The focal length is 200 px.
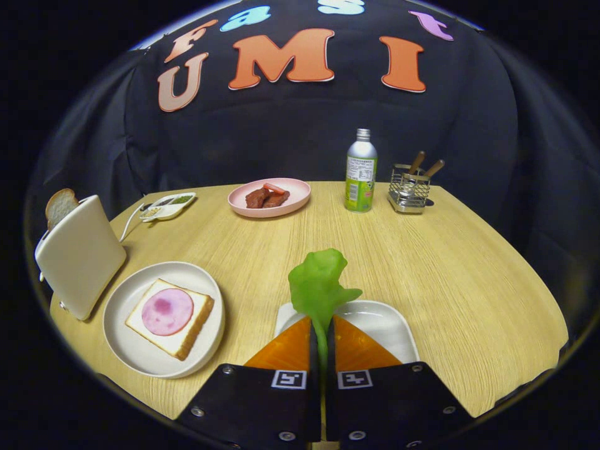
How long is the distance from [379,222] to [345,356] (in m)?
0.36

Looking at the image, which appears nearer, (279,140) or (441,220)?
(441,220)

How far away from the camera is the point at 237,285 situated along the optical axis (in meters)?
0.26

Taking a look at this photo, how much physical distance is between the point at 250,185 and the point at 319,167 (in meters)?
0.25

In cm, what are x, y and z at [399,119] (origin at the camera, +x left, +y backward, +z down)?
(-31.6, -53.7, -41.0)

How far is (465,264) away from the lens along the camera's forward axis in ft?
0.83

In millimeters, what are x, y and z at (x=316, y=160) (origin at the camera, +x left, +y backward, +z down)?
(-53, -675, -257)

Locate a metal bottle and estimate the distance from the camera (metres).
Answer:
[360,172], 0.387 metres

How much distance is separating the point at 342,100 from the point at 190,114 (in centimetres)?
59.2

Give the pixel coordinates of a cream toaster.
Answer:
(80, 255)

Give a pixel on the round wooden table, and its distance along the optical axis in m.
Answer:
(455, 282), 0.226 m

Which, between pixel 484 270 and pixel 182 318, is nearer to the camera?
pixel 182 318

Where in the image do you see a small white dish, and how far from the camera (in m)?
(168, 204), 0.518 m

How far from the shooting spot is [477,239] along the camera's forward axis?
0.30 meters

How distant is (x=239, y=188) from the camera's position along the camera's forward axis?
21.66 inches

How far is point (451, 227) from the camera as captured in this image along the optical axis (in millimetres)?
354

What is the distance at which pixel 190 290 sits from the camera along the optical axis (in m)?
0.22

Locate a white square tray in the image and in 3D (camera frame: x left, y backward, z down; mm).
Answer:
(384, 325), at (-87, -179, 122)

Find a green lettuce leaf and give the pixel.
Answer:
[318, 284]

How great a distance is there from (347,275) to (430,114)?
0.68 meters

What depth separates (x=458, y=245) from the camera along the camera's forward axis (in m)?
0.30

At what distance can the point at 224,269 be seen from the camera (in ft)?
0.97

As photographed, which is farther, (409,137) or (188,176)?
(188,176)
